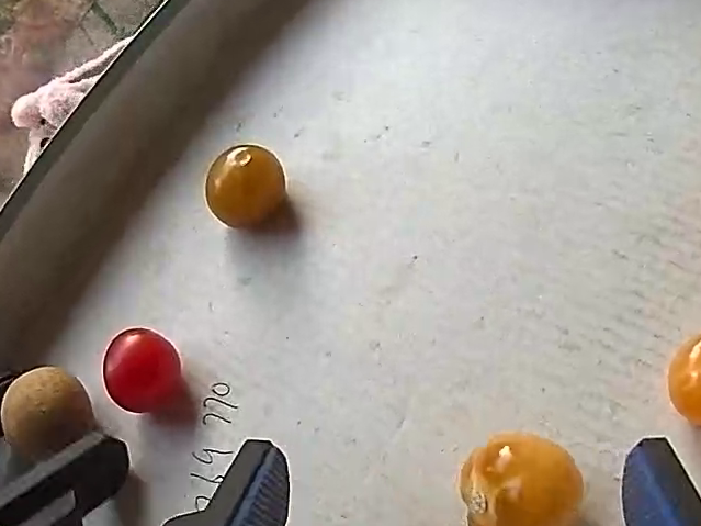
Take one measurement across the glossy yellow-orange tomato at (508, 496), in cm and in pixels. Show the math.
Physical size ≈ 2.4 cm
Edges: (464, 507), (583, 479)
Size in pixels = √((583 − 464)² + (507 − 479)²) = 122 px
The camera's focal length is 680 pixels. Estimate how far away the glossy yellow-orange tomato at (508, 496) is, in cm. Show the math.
Depth = focal length × physical size ÷ size in pixels = 680 × 2.4 ÷ 122 = 13.4 cm
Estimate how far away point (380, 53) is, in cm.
21.0
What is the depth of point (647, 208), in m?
0.170
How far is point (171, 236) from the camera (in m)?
0.193
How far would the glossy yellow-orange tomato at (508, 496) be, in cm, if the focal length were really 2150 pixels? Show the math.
Depth = focal length × physical size ÷ size in pixels = 2150 × 2.4 ÷ 122 = 42.3 cm
